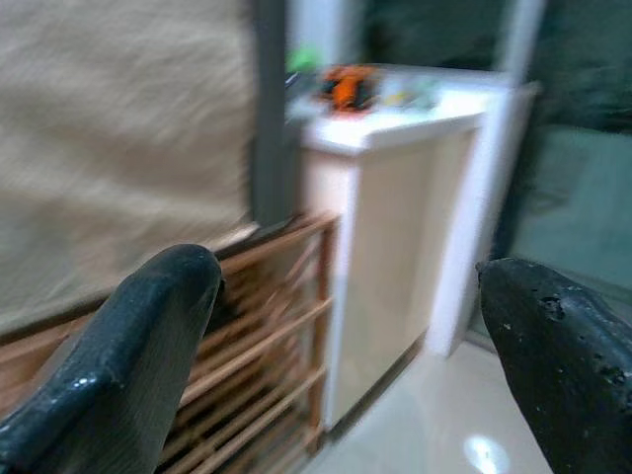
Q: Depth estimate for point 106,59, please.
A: Close to 35.8 cm.
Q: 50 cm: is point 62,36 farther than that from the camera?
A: No.
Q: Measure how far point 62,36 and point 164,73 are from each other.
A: approx 9.0 cm
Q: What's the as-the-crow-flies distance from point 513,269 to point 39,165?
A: It comes to 39.1 cm.
